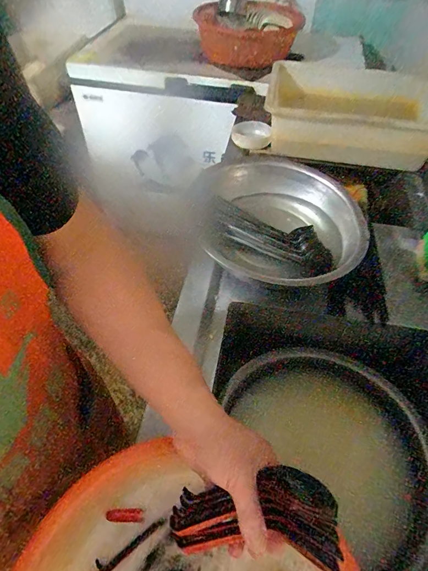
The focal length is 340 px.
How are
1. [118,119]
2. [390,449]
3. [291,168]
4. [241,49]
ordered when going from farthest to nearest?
[118,119] → [241,49] → [291,168] → [390,449]

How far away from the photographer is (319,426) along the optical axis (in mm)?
748

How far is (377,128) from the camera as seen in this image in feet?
2.792

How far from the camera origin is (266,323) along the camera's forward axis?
0.718 metres

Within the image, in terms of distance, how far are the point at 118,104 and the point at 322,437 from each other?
139.3 centimetres

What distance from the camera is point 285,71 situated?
106.5 centimetres

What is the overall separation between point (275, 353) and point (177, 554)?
42.9 cm

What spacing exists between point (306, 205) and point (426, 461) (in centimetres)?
58.1

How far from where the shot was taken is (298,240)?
0.739 meters

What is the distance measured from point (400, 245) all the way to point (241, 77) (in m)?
0.770

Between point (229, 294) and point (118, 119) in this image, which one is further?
point (118, 119)

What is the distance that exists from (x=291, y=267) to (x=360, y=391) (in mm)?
298

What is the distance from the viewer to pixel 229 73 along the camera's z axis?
117.7 cm

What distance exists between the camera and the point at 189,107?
1.308 metres

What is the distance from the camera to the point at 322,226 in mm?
799

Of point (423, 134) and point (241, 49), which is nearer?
point (423, 134)

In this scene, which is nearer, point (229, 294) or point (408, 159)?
point (229, 294)

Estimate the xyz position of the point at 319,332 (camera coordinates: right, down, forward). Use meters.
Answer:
(0.219, 0.098, 0.714)

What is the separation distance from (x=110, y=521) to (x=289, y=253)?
543 millimetres

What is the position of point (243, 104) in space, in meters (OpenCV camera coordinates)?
(0.098, -0.590, 1.122)

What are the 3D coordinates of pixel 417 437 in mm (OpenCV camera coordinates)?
(393, 292, 662)

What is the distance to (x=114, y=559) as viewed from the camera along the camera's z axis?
0.386 metres

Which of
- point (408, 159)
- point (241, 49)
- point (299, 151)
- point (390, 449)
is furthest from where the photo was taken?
point (241, 49)
